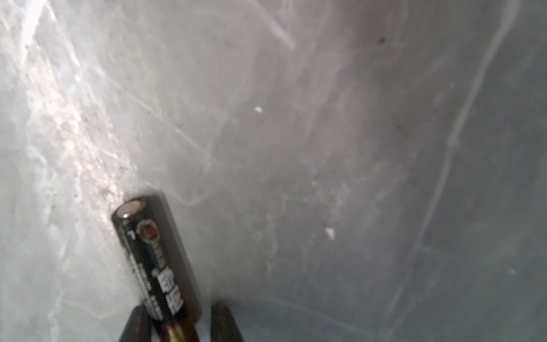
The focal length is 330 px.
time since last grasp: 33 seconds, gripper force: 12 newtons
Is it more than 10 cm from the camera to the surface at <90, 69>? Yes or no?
no

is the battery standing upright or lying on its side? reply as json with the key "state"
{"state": "lying on its side"}

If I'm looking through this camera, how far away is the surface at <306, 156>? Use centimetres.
8.6 cm

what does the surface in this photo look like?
it's a grey surface with pale streaks, a bit like marble.

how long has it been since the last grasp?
it's been 33 seconds since the last grasp.

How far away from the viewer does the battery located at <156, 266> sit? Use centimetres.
8.3 cm

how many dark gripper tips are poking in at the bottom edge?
two tips

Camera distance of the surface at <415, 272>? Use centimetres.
10.3 cm

